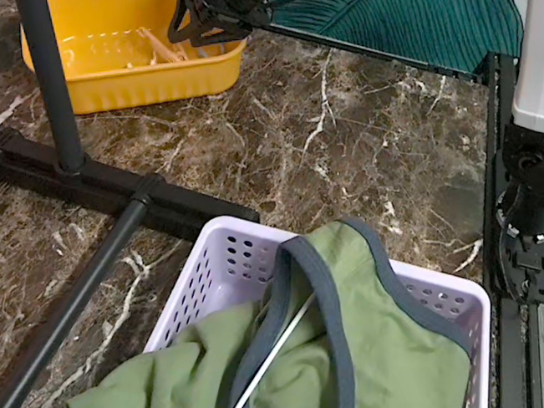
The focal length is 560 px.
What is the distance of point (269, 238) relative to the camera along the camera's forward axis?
0.51 metres

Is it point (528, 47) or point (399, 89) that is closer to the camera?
point (528, 47)

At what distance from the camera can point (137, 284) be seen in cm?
57.8

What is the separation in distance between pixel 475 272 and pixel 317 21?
1.571 ft

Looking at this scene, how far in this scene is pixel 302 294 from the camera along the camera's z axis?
46.5cm

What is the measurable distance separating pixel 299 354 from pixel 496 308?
25.4cm

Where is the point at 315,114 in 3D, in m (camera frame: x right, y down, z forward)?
(0.059, -0.109, 0.725)

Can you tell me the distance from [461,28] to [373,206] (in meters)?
0.35

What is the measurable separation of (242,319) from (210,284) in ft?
0.29

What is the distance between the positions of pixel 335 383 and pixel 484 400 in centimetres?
11.9

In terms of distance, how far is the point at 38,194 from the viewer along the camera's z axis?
635mm

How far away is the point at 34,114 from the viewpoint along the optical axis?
697 millimetres

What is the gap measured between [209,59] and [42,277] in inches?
11.04

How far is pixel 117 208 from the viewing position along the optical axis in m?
0.61

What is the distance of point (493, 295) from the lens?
574 millimetres

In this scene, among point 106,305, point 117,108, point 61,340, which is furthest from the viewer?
point 117,108

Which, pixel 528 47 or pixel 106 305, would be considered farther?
pixel 106 305

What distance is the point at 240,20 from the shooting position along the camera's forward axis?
63.5 cm

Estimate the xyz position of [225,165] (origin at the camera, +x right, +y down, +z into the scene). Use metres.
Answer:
(-0.048, -0.043, 0.669)

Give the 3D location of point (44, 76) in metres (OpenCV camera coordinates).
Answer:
(-0.188, -0.105, 0.522)

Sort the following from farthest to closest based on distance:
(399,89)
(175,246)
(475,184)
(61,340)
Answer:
1. (399,89)
2. (475,184)
3. (175,246)
4. (61,340)

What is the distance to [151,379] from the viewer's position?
1.367 feet
